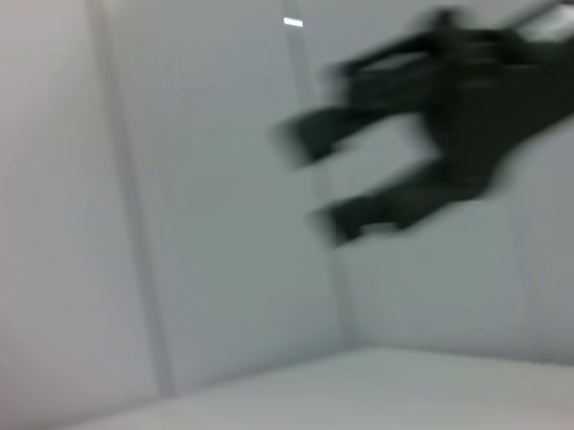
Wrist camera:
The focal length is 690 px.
* **camera depth of the spot at (507, 321):** 994 millimeters
* **camera depth of the spot at (72, 54):** 1043 millimeters
* **camera depth of the spot at (74, 242):** 1010 millimeters
* **camera depth of the spot at (273, 81):** 1229 millimeters
* **camera depth of the spot at (158, 385):** 1050 millimeters
* **camera depth of the spot at (292, 410):** 843 millimeters
